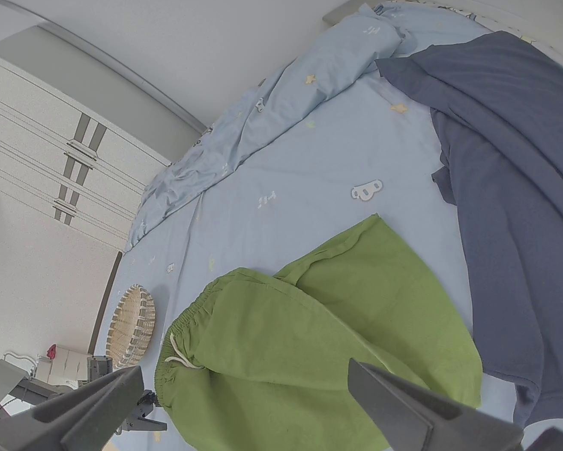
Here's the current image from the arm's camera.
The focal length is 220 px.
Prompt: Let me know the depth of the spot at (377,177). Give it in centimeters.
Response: The depth is 35.6 cm.

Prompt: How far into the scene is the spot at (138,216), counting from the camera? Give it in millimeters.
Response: That's 1113 mm.

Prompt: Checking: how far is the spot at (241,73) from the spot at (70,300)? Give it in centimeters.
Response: ~342.7 cm

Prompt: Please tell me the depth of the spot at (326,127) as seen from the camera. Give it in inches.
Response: Estimated at 20.0 in.

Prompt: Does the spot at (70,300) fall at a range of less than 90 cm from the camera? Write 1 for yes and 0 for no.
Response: 0

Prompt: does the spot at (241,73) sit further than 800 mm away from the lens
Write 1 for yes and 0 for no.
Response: 1

